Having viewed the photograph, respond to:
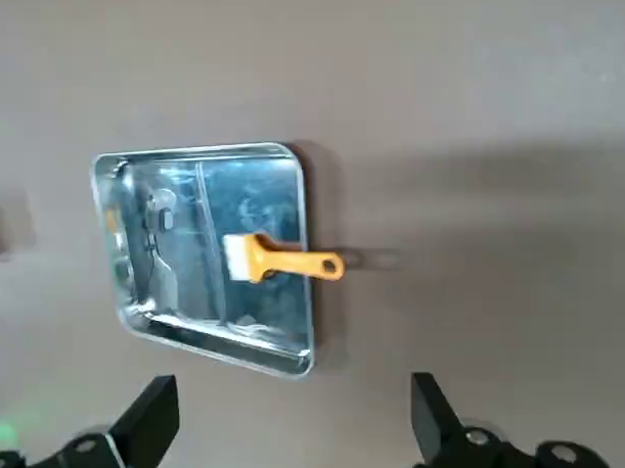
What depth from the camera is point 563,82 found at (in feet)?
0.73

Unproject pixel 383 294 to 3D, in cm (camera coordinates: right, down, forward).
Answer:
(5.6, 4.8, 31.2)

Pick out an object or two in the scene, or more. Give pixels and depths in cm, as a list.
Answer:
- orange-handled brush (282, 262): 32.7 cm
- shiny tray (186, 297): 43.2 cm

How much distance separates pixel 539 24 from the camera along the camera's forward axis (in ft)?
0.73

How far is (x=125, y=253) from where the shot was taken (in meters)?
0.46

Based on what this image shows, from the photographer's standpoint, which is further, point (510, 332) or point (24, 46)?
point (24, 46)

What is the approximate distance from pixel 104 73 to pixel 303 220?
0.29m

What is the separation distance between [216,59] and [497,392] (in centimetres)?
34.8

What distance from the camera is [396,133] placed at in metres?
0.28

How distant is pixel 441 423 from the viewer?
104 mm

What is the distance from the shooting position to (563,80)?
22.2cm

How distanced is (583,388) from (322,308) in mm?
195

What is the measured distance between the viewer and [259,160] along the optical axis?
13.33 inches

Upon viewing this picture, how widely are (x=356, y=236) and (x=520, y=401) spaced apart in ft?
0.55

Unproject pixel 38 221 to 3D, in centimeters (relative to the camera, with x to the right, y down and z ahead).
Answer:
(-38.2, -1.8, 55.4)

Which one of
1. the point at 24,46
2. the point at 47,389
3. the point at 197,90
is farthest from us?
the point at 47,389

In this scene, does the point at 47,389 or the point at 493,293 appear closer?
the point at 493,293

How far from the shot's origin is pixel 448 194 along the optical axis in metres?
0.27
